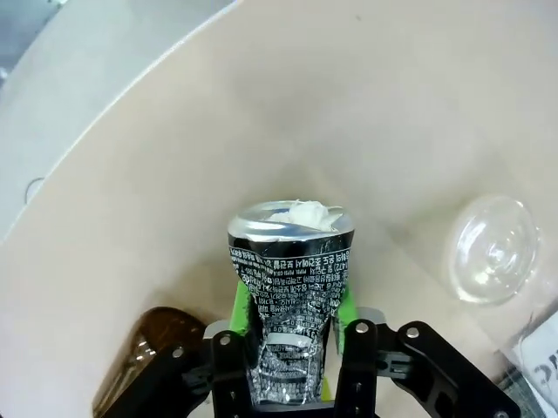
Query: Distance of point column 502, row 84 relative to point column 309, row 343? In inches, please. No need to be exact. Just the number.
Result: 7
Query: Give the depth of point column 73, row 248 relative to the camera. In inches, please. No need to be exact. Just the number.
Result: 7
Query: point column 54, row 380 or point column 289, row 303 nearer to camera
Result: point column 289, row 303
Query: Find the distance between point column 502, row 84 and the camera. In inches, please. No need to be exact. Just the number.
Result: 6
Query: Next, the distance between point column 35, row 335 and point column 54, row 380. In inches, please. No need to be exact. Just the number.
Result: 2
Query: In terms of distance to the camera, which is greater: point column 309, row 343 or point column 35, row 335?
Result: point column 35, row 335
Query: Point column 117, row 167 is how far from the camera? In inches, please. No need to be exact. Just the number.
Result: 7
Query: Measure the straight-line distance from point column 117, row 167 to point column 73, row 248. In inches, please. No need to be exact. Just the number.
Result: 3
